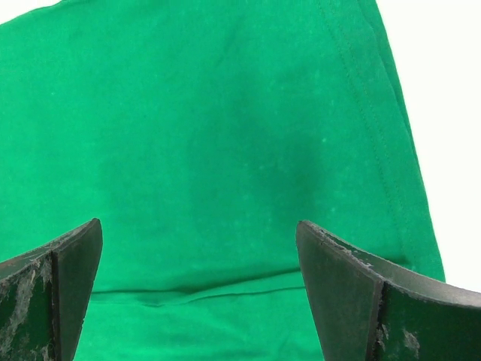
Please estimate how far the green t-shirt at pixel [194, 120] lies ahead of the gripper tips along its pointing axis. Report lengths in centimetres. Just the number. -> 10.2
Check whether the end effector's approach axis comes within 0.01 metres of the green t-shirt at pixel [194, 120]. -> no
